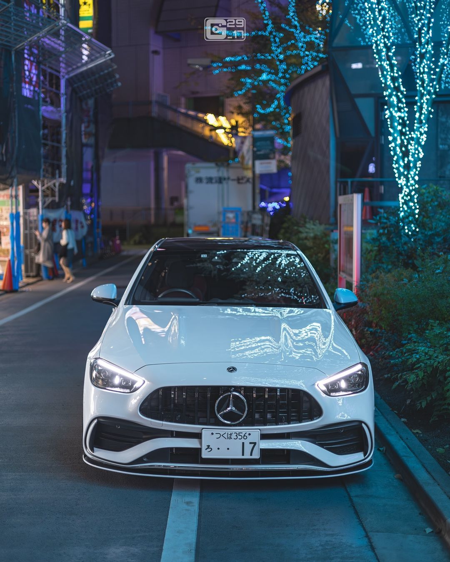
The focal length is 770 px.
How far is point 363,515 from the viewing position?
14.9 feet

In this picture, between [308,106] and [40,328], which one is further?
[308,106]

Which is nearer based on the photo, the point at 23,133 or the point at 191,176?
the point at 23,133

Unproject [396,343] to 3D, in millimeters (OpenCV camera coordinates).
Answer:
(1850, 675, 8344)

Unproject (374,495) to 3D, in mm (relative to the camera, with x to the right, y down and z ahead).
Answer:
(937, 1347, 4859)

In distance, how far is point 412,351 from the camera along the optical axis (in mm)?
7352

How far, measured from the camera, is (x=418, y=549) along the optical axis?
4.05 m

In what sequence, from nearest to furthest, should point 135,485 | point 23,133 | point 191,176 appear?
1. point 135,485
2. point 23,133
3. point 191,176

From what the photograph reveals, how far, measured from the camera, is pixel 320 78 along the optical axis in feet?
70.8

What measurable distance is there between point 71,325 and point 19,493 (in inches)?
312

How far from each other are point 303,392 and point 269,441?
355mm

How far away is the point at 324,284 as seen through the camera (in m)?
14.9

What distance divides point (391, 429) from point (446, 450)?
2.07 ft

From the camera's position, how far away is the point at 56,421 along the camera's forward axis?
6.63 metres

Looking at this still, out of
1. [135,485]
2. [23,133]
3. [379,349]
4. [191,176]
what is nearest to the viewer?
[135,485]

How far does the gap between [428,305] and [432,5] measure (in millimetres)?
9377

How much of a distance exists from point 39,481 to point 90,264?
2435 cm

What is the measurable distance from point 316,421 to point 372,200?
1583cm

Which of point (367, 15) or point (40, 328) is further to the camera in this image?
point (367, 15)

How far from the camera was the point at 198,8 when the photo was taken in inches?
1781

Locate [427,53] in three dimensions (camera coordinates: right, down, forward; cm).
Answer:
(388, -438, 1487)

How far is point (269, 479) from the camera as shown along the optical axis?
474 cm

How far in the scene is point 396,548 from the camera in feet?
13.3
